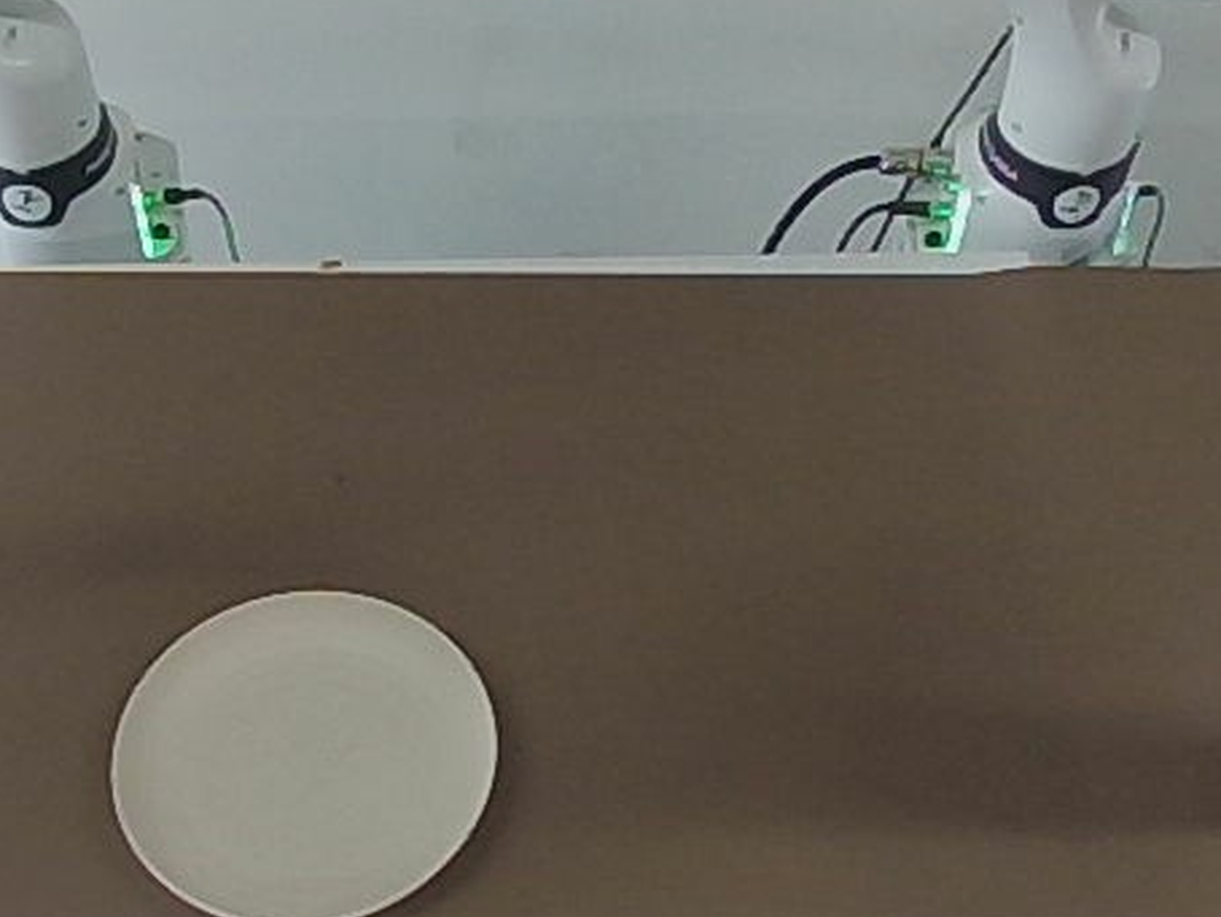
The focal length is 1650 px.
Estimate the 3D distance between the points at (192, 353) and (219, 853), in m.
0.41
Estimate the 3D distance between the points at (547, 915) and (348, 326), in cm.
48.7
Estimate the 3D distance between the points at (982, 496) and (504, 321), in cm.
36.7
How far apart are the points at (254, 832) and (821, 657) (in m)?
0.37
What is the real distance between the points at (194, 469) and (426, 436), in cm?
16.0
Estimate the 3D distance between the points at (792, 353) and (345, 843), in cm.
49.9
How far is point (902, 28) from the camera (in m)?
1.83
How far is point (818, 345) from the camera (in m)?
1.21
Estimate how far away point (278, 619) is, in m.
1.04
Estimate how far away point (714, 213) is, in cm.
204.0
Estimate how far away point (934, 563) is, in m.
1.10
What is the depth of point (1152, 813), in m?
0.99
